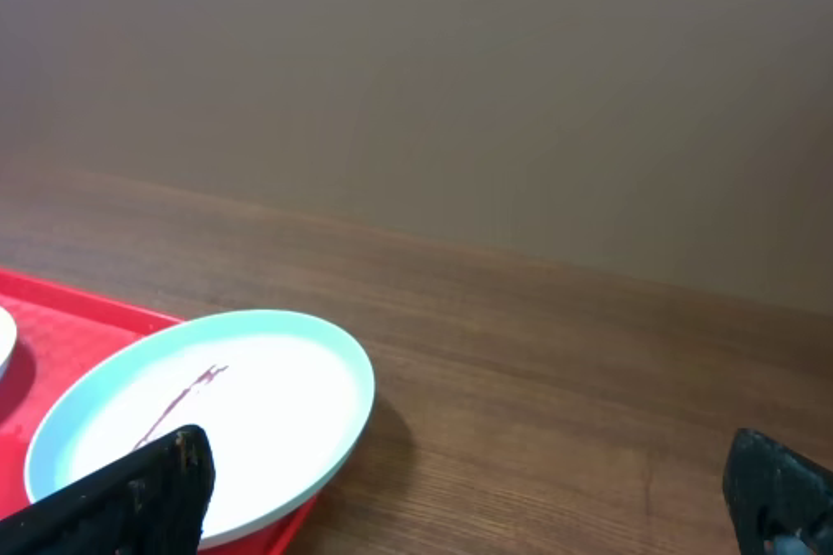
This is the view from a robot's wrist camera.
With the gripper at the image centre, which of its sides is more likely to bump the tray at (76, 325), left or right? Left.
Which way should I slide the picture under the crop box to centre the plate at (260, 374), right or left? Right.
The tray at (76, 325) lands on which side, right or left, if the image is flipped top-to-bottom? Left.
